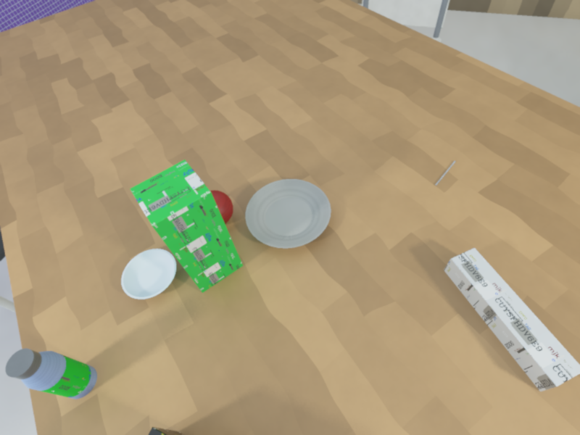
The range from the camera to the box at (512, 321) is 425 mm.
Of the bottle at (52, 373) and the plate at (288, 213), the more distant from the viewpoint is the plate.
The image puts the bowl at (148, 273) at a depth of 551 mm.
Pixel (97, 399) appears at a camera distance of 451 mm.
The distance between the lens and pixel (242, 325) is 491 mm.
